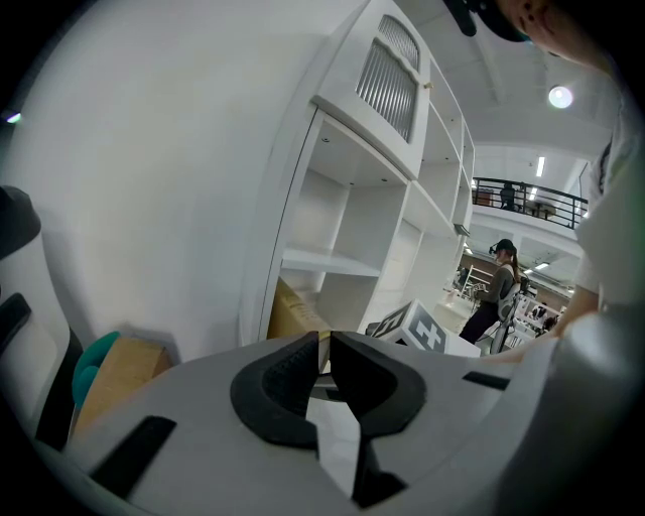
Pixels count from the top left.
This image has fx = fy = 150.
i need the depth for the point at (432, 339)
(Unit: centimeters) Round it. around 12 cm
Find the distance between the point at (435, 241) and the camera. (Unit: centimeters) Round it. around 84 cm
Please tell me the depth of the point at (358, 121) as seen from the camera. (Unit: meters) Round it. around 0.20 m
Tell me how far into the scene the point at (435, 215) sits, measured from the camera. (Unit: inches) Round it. around 20 in
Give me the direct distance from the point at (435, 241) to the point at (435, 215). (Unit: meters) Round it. around 0.44 m
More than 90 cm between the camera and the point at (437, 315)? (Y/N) Y
